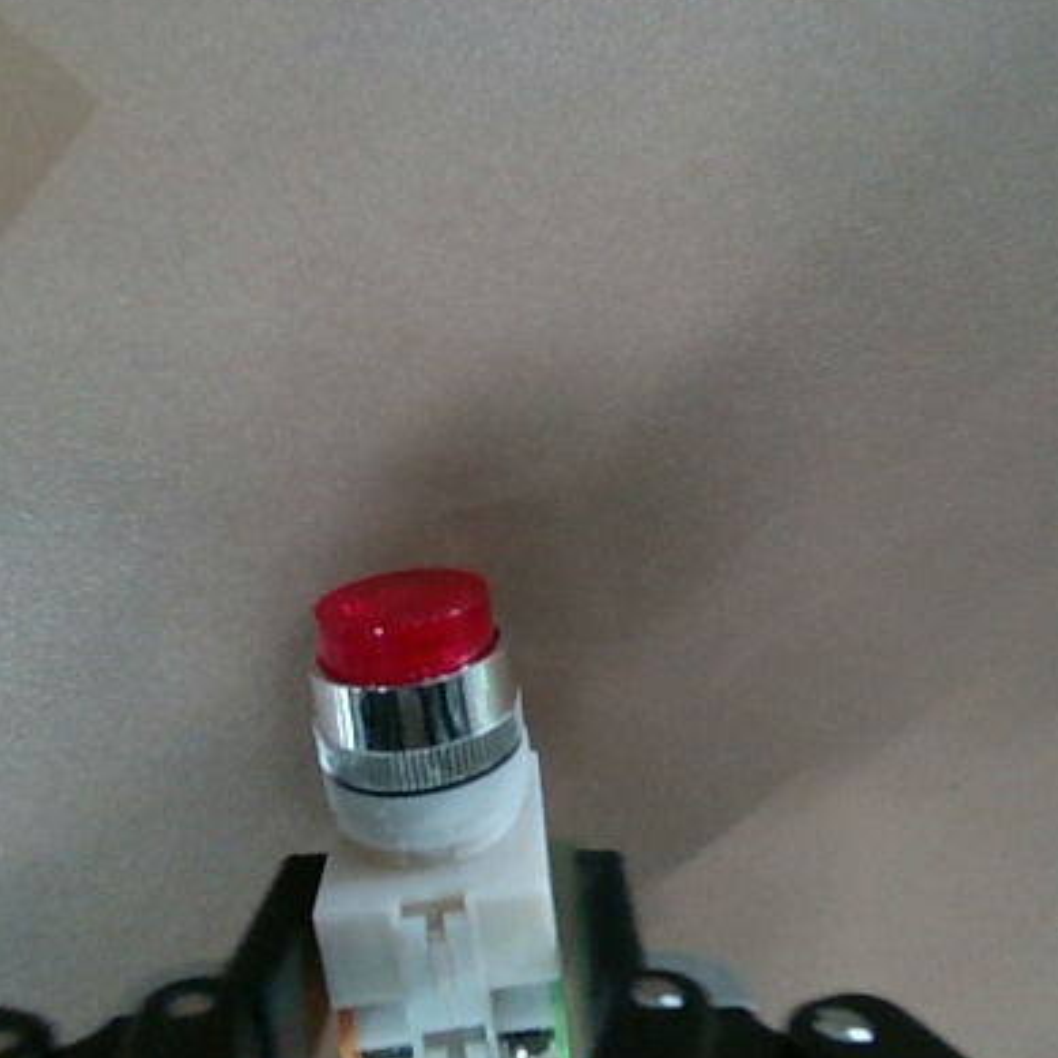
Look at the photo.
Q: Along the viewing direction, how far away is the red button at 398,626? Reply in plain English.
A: Its depth is about 12.8 cm.
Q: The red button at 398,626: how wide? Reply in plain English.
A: That'd be about 2.2 cm.
